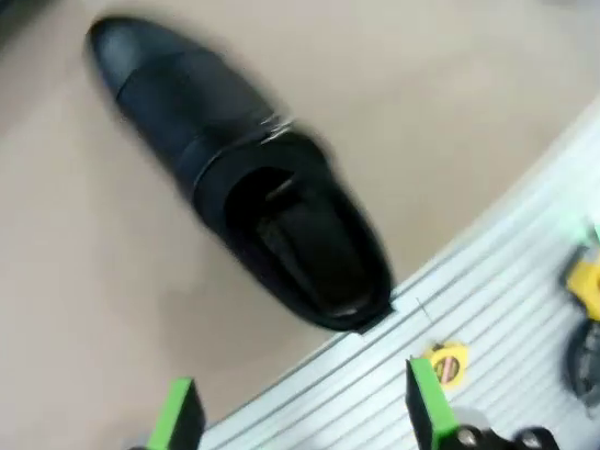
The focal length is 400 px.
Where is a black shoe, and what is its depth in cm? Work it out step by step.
Pixel: (256, 179)
Edge pixels: (196, 210), (287, 125)
Span in the image = sqrt((287 - 196)^2 + (210 - 125)^2) = 125 px
Real span: about 6.3 cm
Distance = focal length * real span / span in the image = 400 * 6.3 / 125 = 20.2 cm
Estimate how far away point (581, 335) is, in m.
0.503
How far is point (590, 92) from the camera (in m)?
0.302
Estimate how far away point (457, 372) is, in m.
0.470
